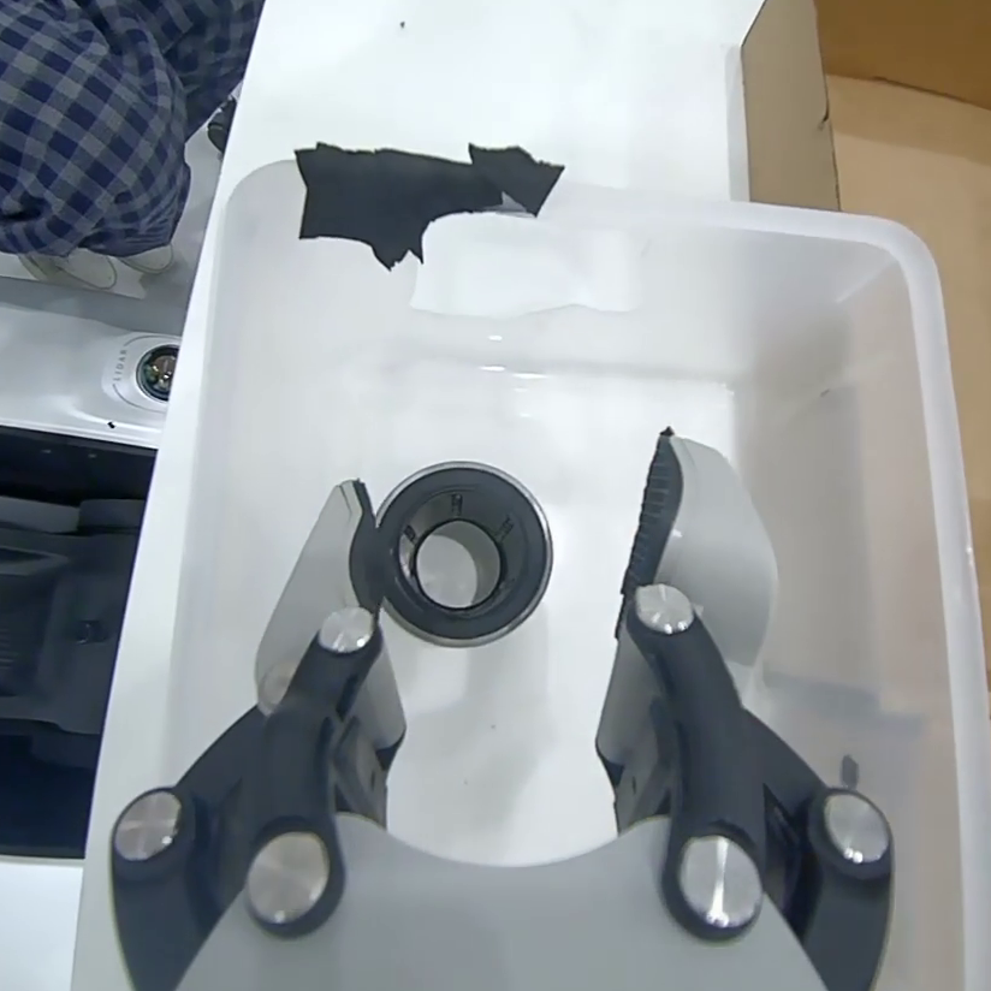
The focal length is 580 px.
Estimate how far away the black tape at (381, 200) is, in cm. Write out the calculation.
Real size ≈ 6.3 cm
Opposite edges: (304, 205), (541, 207)
Apparent size = √((541 − 304)² + (207 − 205)²) = 237 px
Depth = focal length × real size / apparent size = 580 × 6.3 / 237 = 15.4 cm
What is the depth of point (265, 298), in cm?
16.1
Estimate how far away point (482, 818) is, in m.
0.21
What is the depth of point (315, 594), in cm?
9.8
